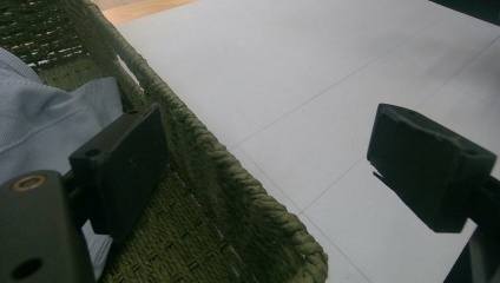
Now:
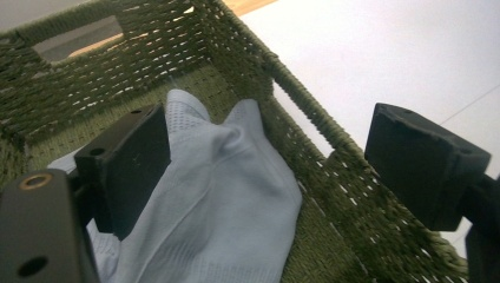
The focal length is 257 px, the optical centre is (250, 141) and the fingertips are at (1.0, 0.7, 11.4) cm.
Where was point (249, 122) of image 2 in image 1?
[105, 96]
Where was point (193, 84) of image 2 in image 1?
[64, 75]
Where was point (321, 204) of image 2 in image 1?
[182, 177]
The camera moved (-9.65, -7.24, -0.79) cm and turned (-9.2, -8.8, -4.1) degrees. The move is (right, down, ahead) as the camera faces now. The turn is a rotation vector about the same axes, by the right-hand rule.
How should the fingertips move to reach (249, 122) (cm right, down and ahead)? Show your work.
Match in image 1: (105, 96)
Lens distortion: small
Corrected for the turn = (105, 96) rotated by (9.2, 8.8, 4.1) degrees = (153, 48)
Parallax in x = 153 − 249 = -96 px
Pixels from centre = 153 − 250 = -97 px
Depth = (focal length × move right − pixels from centre × move ahead) ÷ parallax = (257 × (-9.65) − (-97) × (-0.79)) ÷ (-96) = (-2480.05 − 76.63) ÷ (-96) = -2556.68 ÷ (-96) = 26.6 cm
Right of the camera = (x − centre x) × depth ÷ focal length = (249 − 250) × 26.6 ÷ 257 = -0.1 cm
Down from the camera = (y − centre y) × depth ÷ focal length = (122 − 141) × 26.6 ÷ 257 = -2.0 cm
Offset = (right, down, depth) − fingertips = (-0.1, -2.0, 26.6) − (1.0, 0.7, 11.4) = (-1.1, -2.7, 15.2) cm
Between the fingers? no
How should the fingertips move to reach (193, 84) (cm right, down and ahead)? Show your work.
Match in image 1: (64, 75)
Lens distortion: small
Corrected for the turn = (64, 75) rotated by (9.2, 8.8, 4.1) degrees = (116, 26)
Parallax in x = 116 − 193 = -77 px
Pixels from centre = 116 − 250 = -134 px
Depth = (focal length × move right − pixels from centre × move ahead) ÷ parallax = (257 × (-9.65) − (-134) × (-0.79)) ÷ (-77) = (-2480.05 − 105.86) ÷ (-77) = -2585.91 ÷ (-77) = 33.6 cm
Right of the camera = (x − centre x) × depth ÷ focal length = (193 − 250) × 33.6 ÷ 257 = -7.5 cm
Down from the camera = (y − centre y) × depth ÷ focal length = (84 − 141) × 33.6 ÷ 257 = -7.5 cm
Offset = (right, down, depth) − fingertips = (-7.5, -7.5, 33.6) − (1.0, 0.7, 11.4) = (-8.5, -8.2, 22.2) cm
Between the fingers? no
